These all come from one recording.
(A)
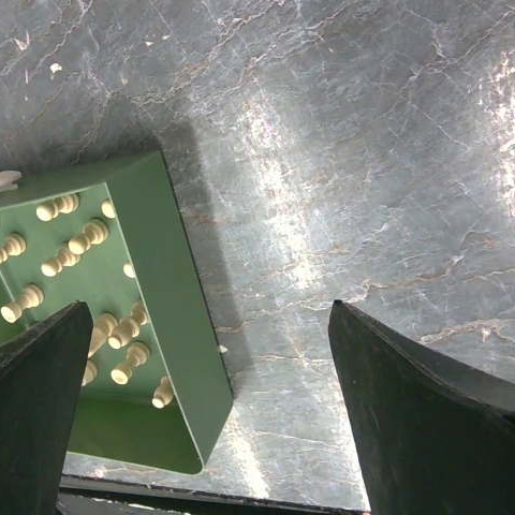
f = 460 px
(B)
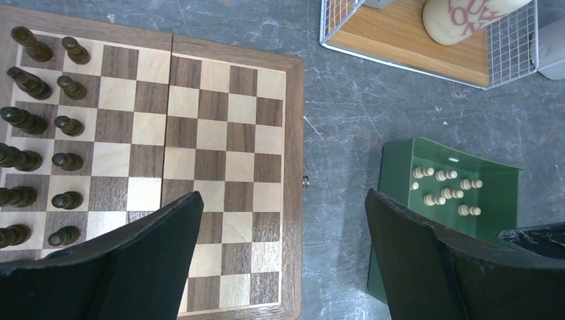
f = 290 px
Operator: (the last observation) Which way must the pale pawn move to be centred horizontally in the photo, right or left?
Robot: left
